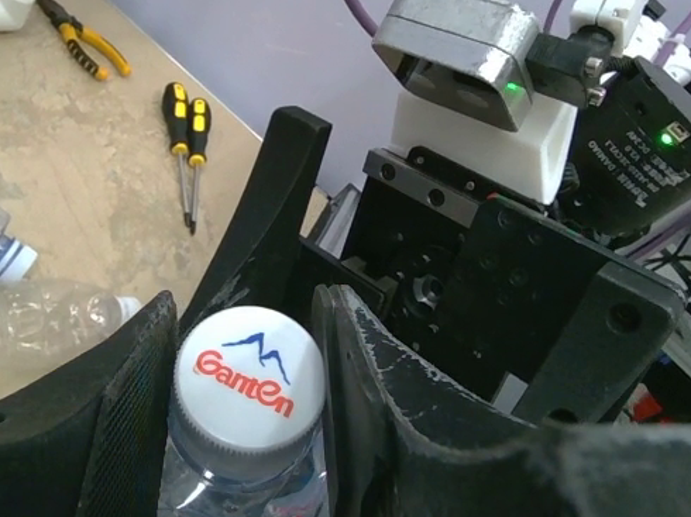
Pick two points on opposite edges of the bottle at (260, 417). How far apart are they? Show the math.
Actual size ≈ 2.8 cm
Endpoints: (169, 416), (319, 418)
Apparent size = √((319 − 169)² + (418 − 416)²) = 150 px
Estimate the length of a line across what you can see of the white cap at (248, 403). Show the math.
Actual size ≈ 3.2 cm
Endpoints: (245, 481), (252, 307)
Apparent size = √((252 − 245)² + (481 − 307)²) = 174 px
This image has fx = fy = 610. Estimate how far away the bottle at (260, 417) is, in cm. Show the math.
Depth = focal length × actual size ÷ apparent size = 610 × 2.8 ÷ 150 = 11.4 cm
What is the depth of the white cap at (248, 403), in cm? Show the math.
Depth = focal length × actual size ÷ apparent size = 610 × 3.2 ÷ 174 = 11.2 cm
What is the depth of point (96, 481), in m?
0.071
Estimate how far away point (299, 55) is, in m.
0.812
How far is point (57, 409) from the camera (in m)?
0.076
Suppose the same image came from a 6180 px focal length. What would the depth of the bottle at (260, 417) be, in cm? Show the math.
Depth = focal length × actual size ÷ apparent size = 6180 × 2.8 ÷ 150 = 115.4 cm
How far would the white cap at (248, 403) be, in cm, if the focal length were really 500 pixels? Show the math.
Depth = focal length × actual size ÷ apparent size = 500 × 3.2 ÷ 174 = 9.2 cm
